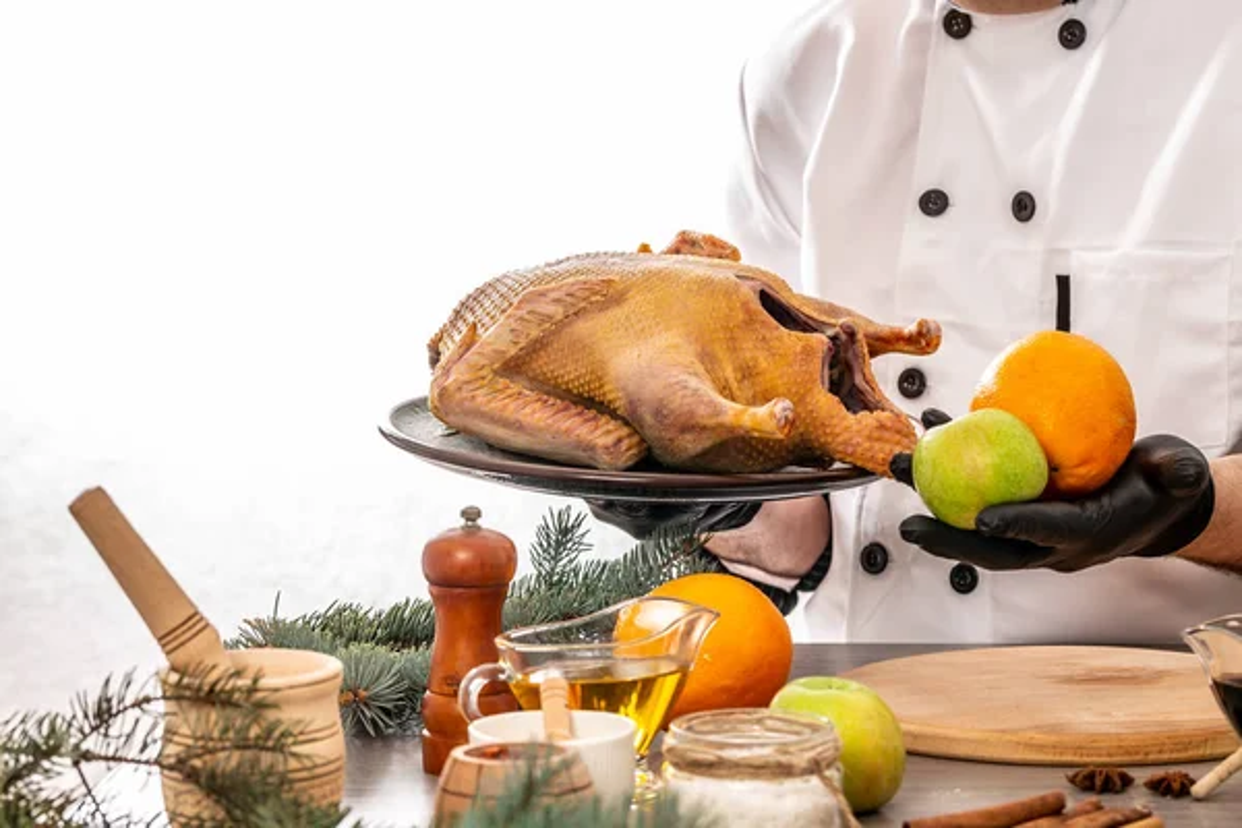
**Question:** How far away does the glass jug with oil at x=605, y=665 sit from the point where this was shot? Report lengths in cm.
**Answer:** Depth: 129.6 centimetres.

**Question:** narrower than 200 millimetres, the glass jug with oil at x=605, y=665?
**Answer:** Yes

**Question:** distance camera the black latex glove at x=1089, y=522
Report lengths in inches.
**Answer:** Roughly 57.8 inches.

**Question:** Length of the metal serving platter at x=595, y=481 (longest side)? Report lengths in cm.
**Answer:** 29.0 centimetres.

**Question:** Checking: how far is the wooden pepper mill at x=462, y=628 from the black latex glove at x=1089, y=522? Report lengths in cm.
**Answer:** Best guess: 38.6 centimetres.

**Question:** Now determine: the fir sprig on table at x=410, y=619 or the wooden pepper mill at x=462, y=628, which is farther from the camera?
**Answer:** The fir sprig on table, by depth.

